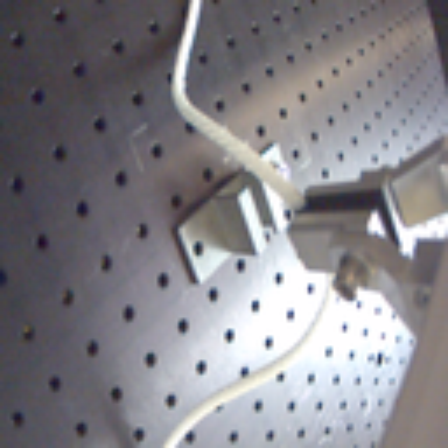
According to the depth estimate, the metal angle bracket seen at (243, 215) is 0.203 m from the camera.
